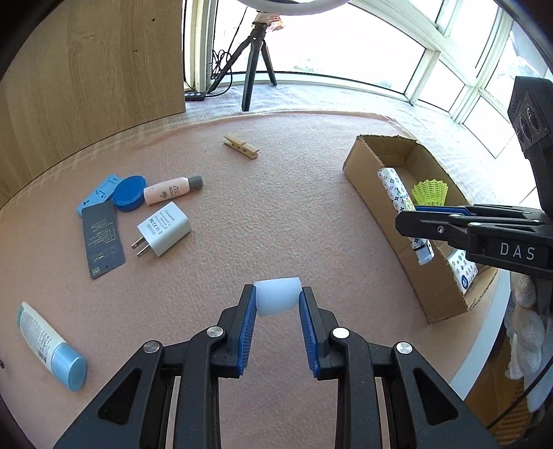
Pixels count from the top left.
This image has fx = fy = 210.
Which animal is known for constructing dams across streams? The beaver is known for constructing dams across streams.
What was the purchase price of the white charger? The purchase price of the white charger cannot be determined from the photo.
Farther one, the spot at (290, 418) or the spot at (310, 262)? spot at (310, 262)
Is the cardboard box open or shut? The cardboard box is open.
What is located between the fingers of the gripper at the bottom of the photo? A small, smooth white object is between the gripper's fingers.
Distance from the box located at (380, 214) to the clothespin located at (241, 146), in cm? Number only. 20.7
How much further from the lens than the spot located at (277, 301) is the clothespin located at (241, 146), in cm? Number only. 16.1
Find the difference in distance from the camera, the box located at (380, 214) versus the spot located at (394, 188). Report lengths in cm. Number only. 10.0
